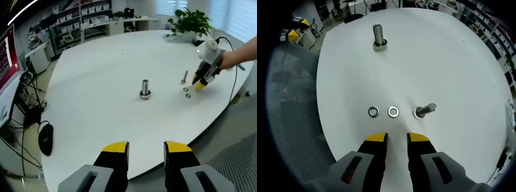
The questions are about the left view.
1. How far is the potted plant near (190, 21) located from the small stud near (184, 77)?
67.8 centimetres
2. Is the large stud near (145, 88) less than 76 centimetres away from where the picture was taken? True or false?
True
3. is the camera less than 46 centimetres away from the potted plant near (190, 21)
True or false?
False
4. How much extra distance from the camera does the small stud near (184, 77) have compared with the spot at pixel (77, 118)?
5.6 centimetres
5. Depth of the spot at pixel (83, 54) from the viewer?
71.2 centimetres
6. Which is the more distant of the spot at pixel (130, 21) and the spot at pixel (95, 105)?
The spot at pixel (130, 21)
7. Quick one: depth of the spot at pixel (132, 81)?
42.6 centimetres
